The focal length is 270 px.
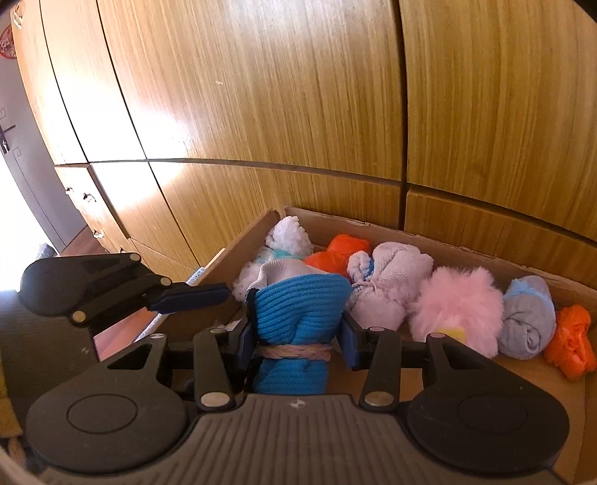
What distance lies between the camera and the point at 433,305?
0.510ft

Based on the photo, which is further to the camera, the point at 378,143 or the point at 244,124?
the point at 244,124

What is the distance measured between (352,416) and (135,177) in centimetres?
44.2

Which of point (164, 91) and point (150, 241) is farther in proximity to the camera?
point (150, 241)

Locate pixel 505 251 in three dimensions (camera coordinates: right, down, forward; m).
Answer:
(0.136, -0.002, 0.147)

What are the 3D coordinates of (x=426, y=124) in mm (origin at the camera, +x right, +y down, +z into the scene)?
(69, -71, 128)

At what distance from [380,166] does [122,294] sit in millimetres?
179

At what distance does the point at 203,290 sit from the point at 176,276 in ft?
1.457

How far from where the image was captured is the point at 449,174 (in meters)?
0.141

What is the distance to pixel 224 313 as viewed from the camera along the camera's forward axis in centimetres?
20.7

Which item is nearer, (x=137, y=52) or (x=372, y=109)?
(x=372, y=109)

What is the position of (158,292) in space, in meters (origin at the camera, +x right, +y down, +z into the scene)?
(-0.096, 0.026, 0.167)

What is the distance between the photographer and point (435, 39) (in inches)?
3.61

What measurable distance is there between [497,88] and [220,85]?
0.189 metres

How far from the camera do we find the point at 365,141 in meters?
0.158

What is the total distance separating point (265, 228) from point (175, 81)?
164mm

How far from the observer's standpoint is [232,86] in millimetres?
176

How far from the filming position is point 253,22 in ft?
0.424

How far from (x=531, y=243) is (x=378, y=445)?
0.165m

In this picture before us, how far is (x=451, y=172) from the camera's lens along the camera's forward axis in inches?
5.48

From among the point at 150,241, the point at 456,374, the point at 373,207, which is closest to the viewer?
the point at 456,374

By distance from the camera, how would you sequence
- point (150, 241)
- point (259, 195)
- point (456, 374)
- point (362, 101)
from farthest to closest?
point (150, 241)
point (259, 195)
point (362, 101)
point (456, 374)

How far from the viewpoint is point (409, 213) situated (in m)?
0.175
